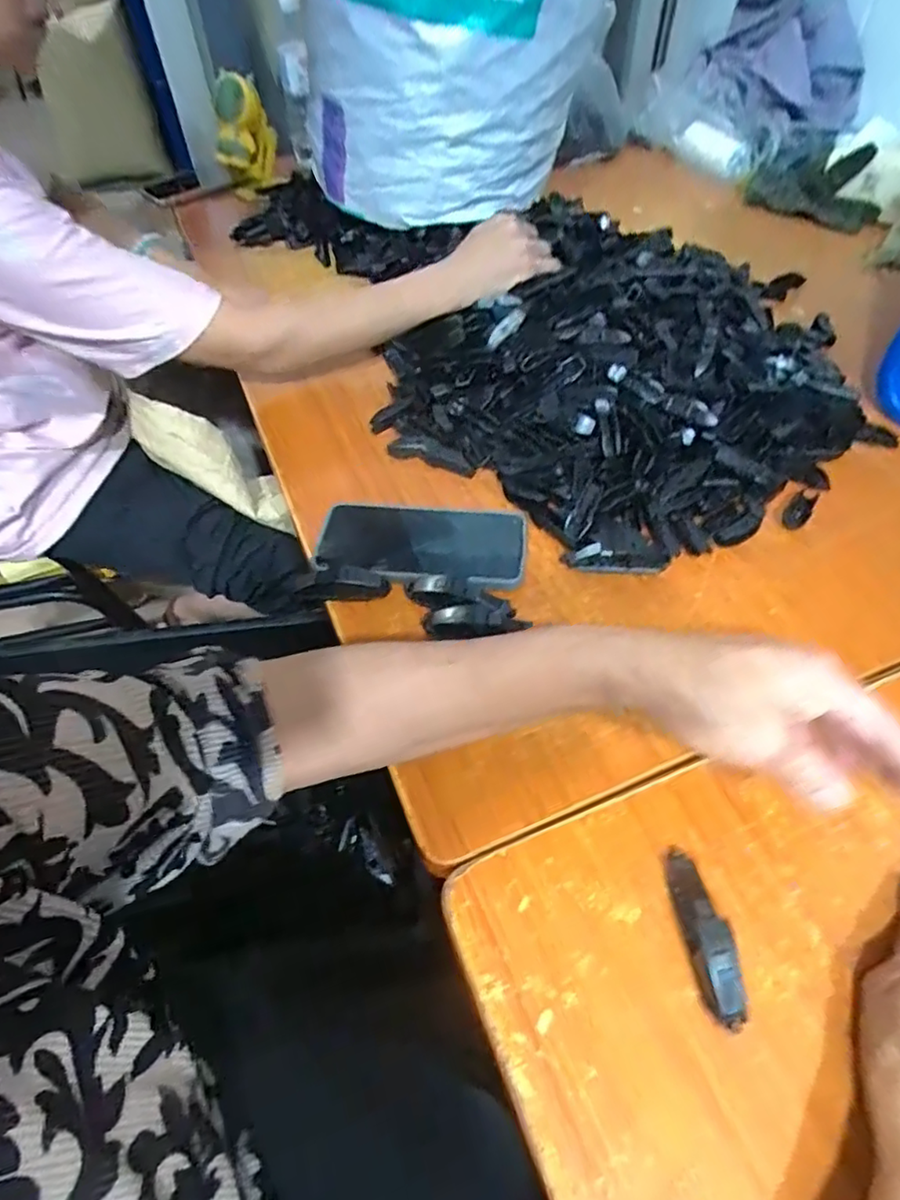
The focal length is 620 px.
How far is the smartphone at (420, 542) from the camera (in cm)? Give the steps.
Opposite edges: (318, 540), (526, 553)
Physical span across the view ≈ 16.3 cm
Span in pixels = √((526 − 318)² + (553 − 540)²) = 208 px
Depth = focal length × physical span ÷ span in pixels = 620 × 16.3 ÷ 208 = 48.6 cm
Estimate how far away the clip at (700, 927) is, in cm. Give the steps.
Opposite edges: (677, 848), (737, 1030)
Physical span across the view ≈ 9.8 cm
Span in pixels = √((737 − 677)² + (1030 − 848)²) = 192 px
Depth = focal length × physical span ÷ span in pixels = 620 × 9.8 ÷ 192 = 31.6 cm
